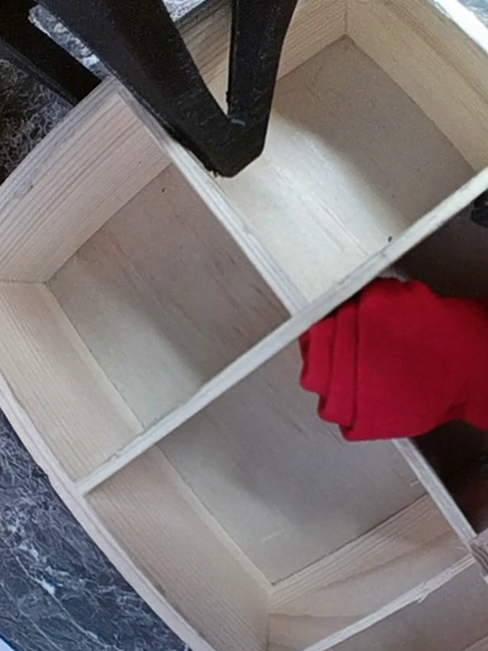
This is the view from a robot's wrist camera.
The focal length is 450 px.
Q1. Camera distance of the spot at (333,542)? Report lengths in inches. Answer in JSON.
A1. {"result_in": 5.6}

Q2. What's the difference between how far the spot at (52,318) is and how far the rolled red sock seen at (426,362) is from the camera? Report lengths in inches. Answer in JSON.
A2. {"result_in": 2.4}

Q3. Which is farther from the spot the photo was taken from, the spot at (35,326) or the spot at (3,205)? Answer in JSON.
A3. {"result": "spot at (35,326)"}

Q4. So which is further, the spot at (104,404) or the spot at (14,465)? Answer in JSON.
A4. {"result": "spot at (14,465)"}

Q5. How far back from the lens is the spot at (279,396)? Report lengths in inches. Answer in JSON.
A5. {"result_in": 5.7}

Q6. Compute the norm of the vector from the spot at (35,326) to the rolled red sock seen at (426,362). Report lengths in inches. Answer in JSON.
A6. {"result_in": 4.7}

